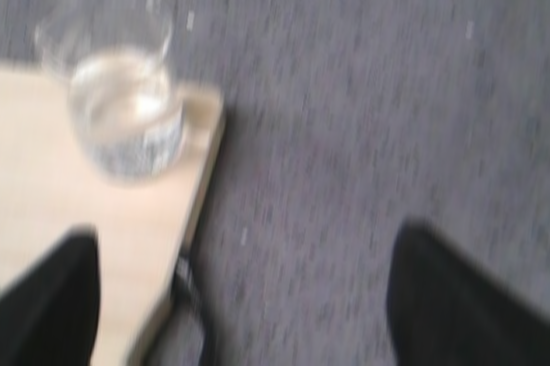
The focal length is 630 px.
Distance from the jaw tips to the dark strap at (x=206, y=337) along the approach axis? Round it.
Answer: 8 cm
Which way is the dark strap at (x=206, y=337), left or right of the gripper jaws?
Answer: left
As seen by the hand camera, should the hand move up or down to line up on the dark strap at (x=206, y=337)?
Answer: down
